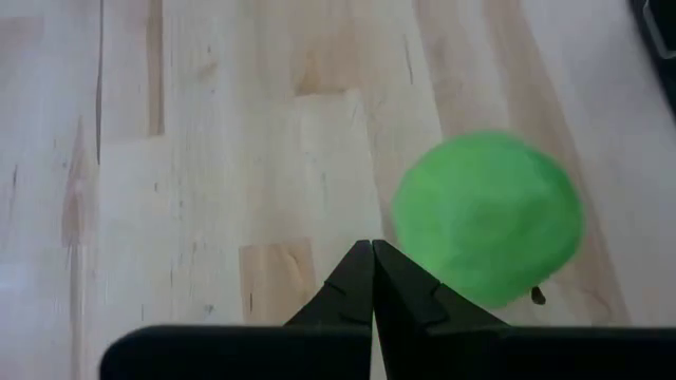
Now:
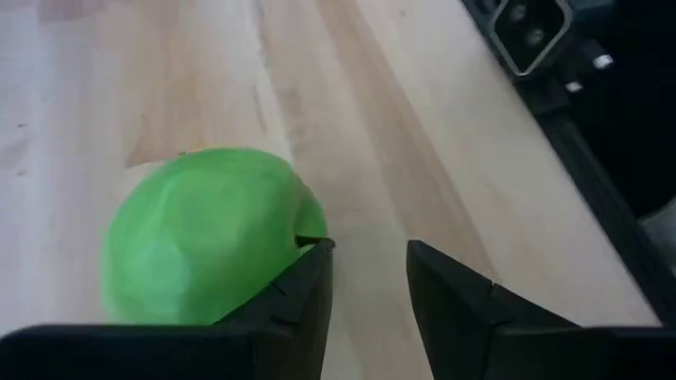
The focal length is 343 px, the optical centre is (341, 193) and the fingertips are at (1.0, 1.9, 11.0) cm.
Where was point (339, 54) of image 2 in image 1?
[485, 14]
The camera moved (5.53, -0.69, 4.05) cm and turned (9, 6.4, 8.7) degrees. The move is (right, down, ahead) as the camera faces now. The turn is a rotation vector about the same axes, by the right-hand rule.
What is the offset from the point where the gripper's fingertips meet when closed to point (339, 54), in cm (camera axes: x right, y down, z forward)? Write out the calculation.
Match in image 1: (485, 14)
Lens distortion: small
Corrected for the turn = (485, 14) rotated by (-9, -6.4, -8.7) degrees = (412, 68)
Parallax in x = 412 - 339 = 73 px
Pixels from centre = 412 - 341 = 71 px
Depth = (focal length * move right - pixels from centre * move ahead) / parallax = (343 * 5.53 - 71 * 4.05) / 73 = (1896.79 - 287.55) / 73 = 1609.24 / 73 = 22.0 cm
Right of the camera = (x - centre x) * depth / focal length = (339 - 341) * 22.0 / 343 = -0.1 cm
Down from the camera = (y - centre y) * depth / focal length = (54 - 193) * 22.0 / 343 = -8.9 cm
From the fingertips = (right, down, depth) - fingertips = (-0.1, -8.9, 22.0) - (1.0, 1.9, 11.0) = (-1.1, -10.8, 11.0) cm
If I closed now, would that point be between the fingertips? no
